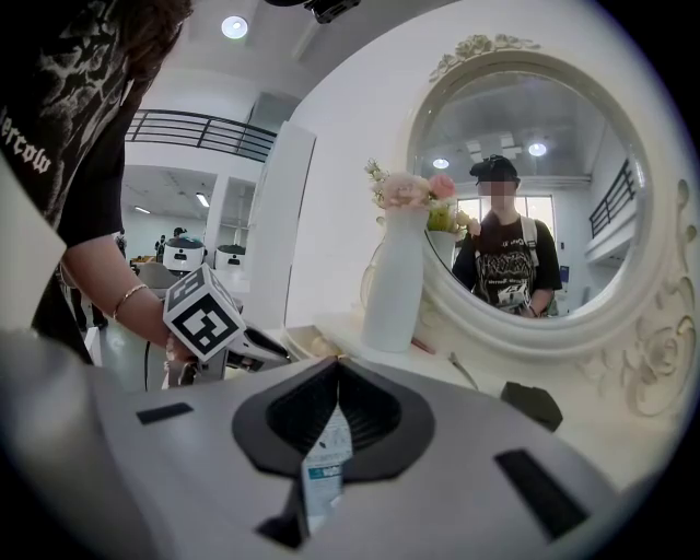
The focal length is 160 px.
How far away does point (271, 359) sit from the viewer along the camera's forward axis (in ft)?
0.700

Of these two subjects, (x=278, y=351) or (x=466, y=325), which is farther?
(x=278, y=351)

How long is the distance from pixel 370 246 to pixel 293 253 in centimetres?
67.0

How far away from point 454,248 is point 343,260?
342 millimetres

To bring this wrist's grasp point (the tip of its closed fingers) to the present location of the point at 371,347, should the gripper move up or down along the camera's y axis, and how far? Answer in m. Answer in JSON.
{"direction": "down", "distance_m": 0.061}

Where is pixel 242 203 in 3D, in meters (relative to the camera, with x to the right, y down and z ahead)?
(-2.171, -1.599, 3.011)

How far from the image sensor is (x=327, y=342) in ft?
1.055

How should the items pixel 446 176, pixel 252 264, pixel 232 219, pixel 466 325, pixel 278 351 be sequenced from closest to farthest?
pixel 446 176 < pixel 466 325 < pixel 278 351 < pixel 252 264 < pixel 232 219

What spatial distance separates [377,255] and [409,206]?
0.550 feet

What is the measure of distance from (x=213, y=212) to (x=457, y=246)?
326.2cm

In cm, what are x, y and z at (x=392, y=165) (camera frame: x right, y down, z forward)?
(11.7, -27.8, 34.9)

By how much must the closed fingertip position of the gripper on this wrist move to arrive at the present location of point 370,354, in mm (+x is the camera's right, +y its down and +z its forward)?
(47, 64, 131)

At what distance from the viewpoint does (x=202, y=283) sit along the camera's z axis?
140 millimetres

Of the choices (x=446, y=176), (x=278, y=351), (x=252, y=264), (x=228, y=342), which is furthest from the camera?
(x=252, y=264)

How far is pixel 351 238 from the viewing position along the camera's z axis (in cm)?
53.2

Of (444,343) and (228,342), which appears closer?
(228,342)

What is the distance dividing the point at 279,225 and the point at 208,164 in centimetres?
283.3

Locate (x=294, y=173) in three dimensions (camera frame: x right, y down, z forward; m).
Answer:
(-0.311, -0.664, 0.910)

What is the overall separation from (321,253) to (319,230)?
0.376 feet

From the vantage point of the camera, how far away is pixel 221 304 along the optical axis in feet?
0.488

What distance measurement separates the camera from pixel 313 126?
3.431ft

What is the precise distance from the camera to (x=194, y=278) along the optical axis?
0.499 ft

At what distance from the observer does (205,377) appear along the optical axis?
6.08 inches

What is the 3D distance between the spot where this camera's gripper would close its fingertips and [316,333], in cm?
27.9

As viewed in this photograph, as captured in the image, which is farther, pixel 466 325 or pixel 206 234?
pixel 206 234

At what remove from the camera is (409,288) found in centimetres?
24.6

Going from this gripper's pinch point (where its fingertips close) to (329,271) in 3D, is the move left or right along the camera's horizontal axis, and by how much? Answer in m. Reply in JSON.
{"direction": "left", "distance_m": 0.049}
